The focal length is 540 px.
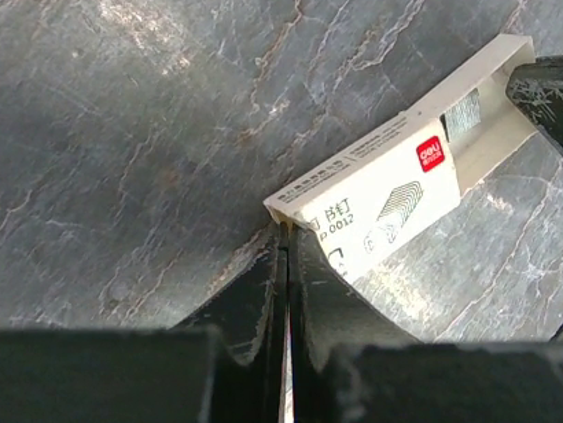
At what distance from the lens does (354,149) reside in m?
0.15

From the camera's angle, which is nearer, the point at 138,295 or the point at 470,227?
the point at 138,295

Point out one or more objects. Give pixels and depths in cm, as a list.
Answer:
- staple box (376,199): 14.5 cm

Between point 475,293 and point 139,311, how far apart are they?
132mm

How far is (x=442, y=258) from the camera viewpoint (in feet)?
0.64

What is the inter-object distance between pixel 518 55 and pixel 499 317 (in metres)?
0.11

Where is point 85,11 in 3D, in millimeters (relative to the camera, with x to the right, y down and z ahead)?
(-41, -42, 110)

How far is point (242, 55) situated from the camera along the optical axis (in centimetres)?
13.0

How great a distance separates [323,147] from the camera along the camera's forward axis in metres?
0.15

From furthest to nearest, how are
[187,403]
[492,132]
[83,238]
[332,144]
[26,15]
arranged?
[492,132]
[332,144]
[83,238]
[26,15]
[187,403]

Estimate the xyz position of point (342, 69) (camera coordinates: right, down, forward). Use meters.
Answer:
(0.017, -0.039, 0.145)

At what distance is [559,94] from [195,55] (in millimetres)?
103

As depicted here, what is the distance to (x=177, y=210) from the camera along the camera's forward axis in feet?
0.45

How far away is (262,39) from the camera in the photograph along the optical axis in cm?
13.1

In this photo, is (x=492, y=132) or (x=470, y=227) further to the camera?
(x=470, y=227)

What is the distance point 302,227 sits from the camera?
139 millimetres

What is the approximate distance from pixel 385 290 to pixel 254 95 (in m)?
0.09

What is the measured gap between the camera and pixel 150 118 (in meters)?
0.12
